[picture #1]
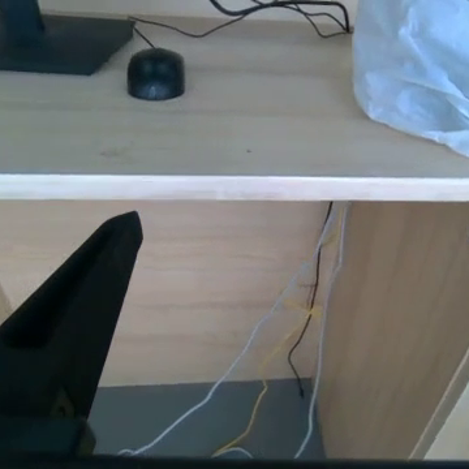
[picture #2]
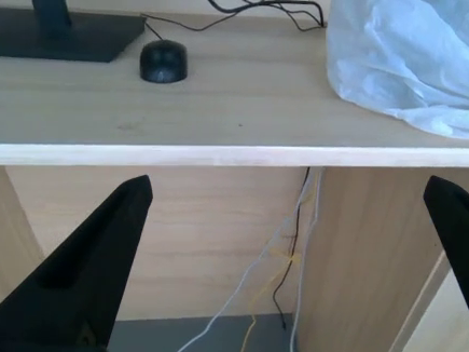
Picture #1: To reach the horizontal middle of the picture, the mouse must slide right.
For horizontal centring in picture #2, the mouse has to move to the right.
